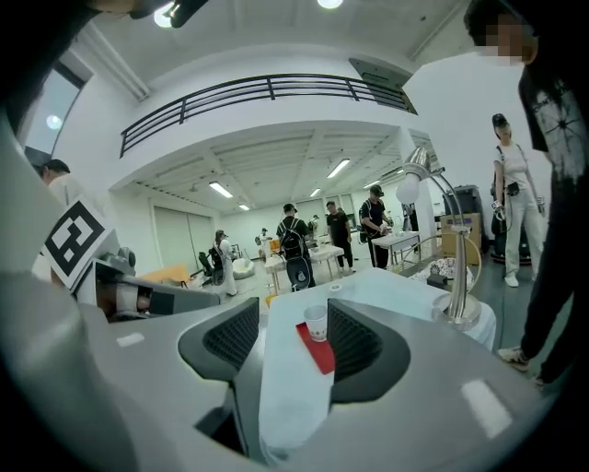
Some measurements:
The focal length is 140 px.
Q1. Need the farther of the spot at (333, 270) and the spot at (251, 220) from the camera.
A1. spot at (251, 220)

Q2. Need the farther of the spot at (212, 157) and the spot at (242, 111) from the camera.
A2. spot at (212, 157)

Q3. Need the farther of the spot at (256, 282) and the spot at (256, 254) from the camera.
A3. spot at (256, 254)

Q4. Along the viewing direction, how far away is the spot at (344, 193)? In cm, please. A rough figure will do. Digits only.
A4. 541

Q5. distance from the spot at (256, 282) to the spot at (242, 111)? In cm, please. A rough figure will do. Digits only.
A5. 370

